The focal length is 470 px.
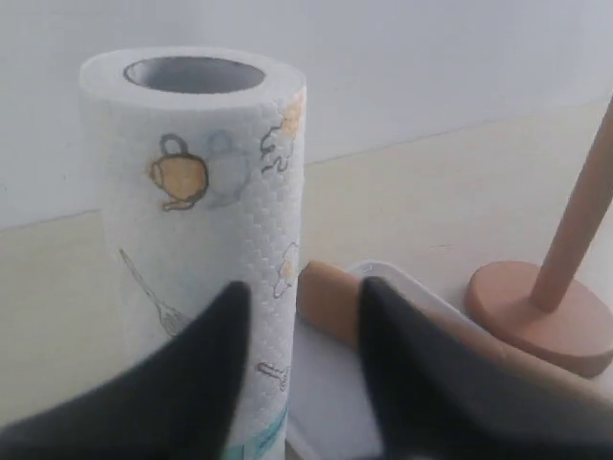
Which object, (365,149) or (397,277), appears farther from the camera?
(365,149)

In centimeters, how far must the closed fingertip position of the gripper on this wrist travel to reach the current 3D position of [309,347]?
25.9

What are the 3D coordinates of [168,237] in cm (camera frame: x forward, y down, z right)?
(15.8, 1.0, -4.6)

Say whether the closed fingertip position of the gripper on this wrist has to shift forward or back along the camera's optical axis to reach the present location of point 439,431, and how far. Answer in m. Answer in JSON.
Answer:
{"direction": "back", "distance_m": 0.020}

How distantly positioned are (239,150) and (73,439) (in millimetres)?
98

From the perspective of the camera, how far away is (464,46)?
712 millimetres

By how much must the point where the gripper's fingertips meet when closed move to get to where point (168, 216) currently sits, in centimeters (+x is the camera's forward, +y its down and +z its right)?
(3.4, -2.9, -4.6)

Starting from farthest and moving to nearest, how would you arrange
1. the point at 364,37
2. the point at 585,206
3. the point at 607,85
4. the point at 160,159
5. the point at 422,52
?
the point at 607,85, the point at 422,52, the point at 364,37, the point at 585,206, the point at 160,159

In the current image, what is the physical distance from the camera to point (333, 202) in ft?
1.88

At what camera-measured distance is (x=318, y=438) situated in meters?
0.30

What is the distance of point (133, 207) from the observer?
154 millimetres

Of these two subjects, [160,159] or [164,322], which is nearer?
[164,322]

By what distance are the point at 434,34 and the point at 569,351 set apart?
46.6 centimetres

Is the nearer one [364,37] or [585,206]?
[585,206]

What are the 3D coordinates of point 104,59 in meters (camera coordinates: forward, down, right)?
(0.173, -0.054, -0.073)

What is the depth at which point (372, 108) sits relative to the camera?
2.214ft

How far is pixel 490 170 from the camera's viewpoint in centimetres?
68.7

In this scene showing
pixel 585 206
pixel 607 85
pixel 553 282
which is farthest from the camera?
pixel 607 85

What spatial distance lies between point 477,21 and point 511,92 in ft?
0.64

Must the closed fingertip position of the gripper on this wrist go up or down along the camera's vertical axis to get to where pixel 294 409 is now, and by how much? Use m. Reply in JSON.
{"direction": "down", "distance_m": 0.103}

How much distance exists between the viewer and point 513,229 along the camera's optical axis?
0.55 m

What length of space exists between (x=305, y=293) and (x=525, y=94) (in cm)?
70.0

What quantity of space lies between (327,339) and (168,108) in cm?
27.9

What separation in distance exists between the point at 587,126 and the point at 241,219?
92.8cm

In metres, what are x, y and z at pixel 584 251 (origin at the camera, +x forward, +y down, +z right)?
(0.365, 0.033, 0.214)

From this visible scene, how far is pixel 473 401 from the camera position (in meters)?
0.09

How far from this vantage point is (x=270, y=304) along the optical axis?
0.618 ft
